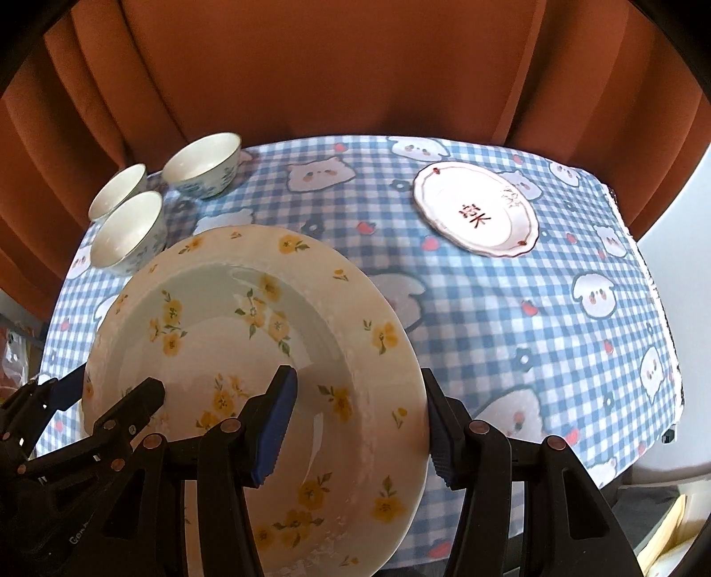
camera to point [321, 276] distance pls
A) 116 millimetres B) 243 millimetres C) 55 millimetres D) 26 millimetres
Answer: A) 116 millimetres
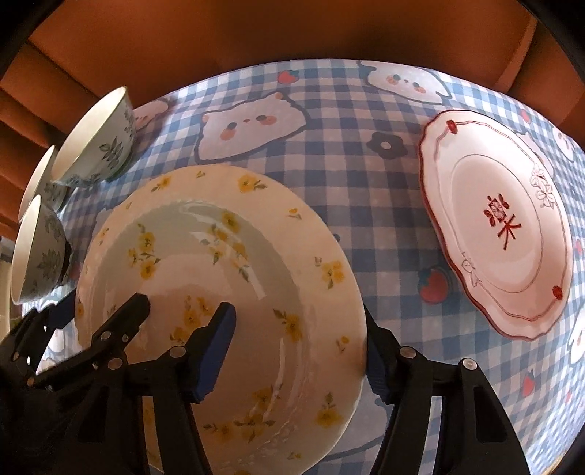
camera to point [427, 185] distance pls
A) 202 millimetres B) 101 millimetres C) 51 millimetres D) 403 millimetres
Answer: B) 101 millimetres
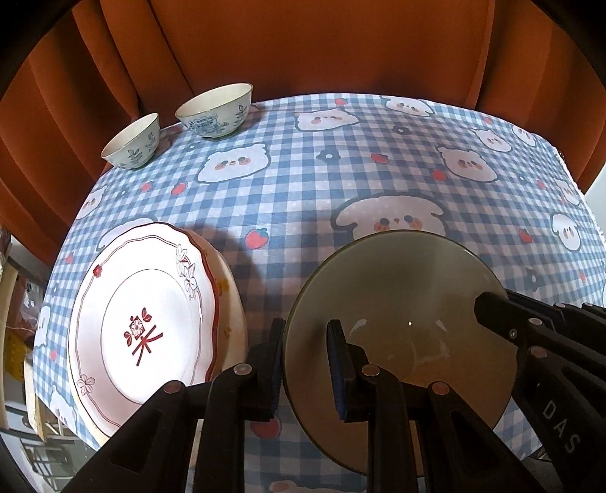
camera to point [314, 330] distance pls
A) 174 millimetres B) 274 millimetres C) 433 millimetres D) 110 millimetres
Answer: D) 110 millimetres
